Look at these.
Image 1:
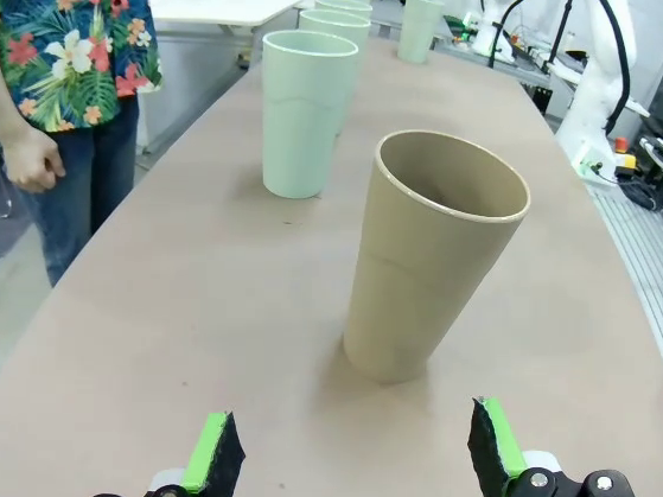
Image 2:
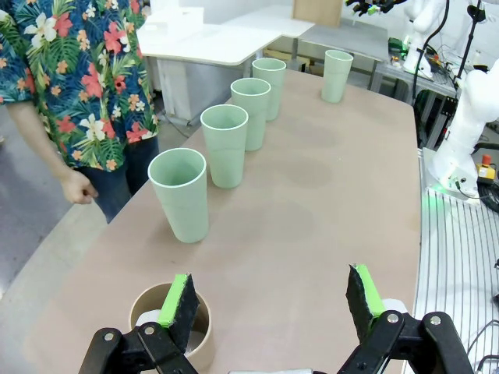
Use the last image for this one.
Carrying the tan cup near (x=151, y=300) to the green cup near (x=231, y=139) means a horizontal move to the right in the frame.
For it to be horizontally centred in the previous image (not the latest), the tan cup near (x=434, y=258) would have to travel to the left.
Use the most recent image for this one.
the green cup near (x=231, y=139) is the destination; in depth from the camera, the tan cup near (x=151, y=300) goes farther
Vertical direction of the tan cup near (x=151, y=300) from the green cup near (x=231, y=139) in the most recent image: down
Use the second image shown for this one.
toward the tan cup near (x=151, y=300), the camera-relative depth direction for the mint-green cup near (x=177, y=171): closer
